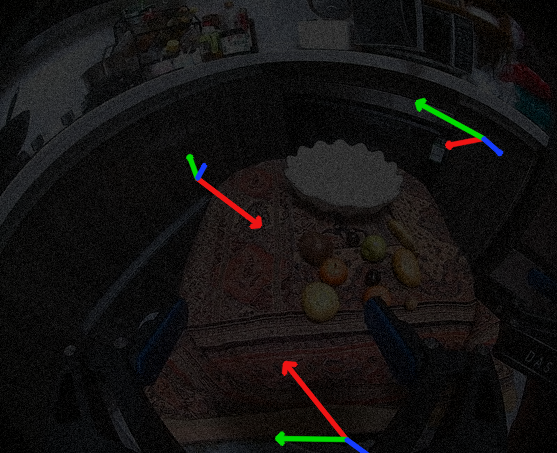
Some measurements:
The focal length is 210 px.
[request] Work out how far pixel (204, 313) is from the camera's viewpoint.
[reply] It's about 33.7 cm away.
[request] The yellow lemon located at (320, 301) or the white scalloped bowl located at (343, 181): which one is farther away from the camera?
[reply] The white scalloped bowl is further away.
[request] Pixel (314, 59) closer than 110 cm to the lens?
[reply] Yes
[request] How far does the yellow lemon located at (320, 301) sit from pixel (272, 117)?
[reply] I get 71.8 cm.
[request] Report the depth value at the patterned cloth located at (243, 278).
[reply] The depth is 37.9 cm.
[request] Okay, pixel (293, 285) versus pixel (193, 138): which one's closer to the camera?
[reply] I'd say pixel (293, 285).
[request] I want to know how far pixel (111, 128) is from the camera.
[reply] Roughly 30.7 cm.
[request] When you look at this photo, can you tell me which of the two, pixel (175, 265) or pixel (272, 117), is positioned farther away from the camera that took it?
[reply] My answer is pixel (272, 117).
